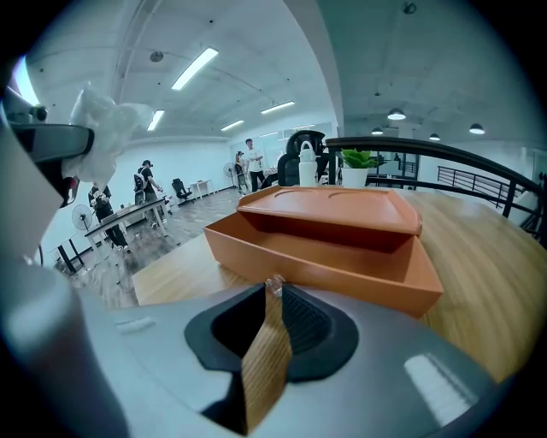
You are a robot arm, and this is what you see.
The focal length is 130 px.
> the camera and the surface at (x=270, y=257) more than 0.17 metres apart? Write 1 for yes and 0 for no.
0
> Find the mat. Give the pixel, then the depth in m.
Mat not visible
